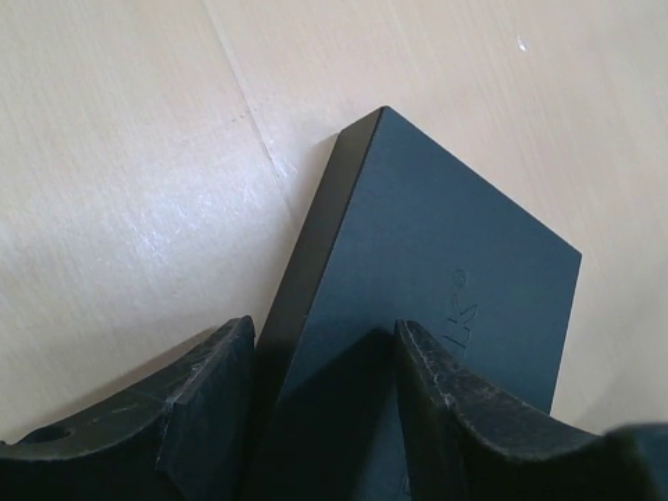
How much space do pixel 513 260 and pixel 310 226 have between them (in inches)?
2.67

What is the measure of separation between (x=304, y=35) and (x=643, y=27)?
22.1 cm

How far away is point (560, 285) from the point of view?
186 mm

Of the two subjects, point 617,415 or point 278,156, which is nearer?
point 278,156

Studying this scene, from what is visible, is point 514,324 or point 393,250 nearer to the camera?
point 393,250

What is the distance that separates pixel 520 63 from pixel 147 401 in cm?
21.1

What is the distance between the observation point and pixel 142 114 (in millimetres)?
146

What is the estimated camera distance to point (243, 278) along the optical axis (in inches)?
6.10

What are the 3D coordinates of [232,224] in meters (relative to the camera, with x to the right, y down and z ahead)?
(-0.029, -0.007, 0.155)

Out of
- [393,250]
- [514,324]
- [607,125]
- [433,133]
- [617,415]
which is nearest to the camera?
[393,250]

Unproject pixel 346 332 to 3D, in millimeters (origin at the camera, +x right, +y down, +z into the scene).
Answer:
(3, 21, 140)

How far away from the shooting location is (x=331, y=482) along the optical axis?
0.134m

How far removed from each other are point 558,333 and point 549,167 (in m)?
0.085

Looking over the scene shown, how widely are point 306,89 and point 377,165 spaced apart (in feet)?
0.135

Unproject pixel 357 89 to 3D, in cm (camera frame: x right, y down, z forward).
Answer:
(0.8, -5.4, 18.6)

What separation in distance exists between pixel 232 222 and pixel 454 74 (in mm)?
112

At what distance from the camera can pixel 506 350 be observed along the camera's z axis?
0.170m

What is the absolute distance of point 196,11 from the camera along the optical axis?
0.520 feet

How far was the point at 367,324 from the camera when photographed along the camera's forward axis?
144mm

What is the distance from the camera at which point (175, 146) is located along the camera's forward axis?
15.0cm

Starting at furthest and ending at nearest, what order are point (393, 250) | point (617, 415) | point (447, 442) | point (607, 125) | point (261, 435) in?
point (607, 125) > point (617, 415) > point (393, 250) > point (261, 435) > point (447, 442)

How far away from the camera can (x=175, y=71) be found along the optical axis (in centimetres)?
15.3

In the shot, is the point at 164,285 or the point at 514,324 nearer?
the point at 164,285
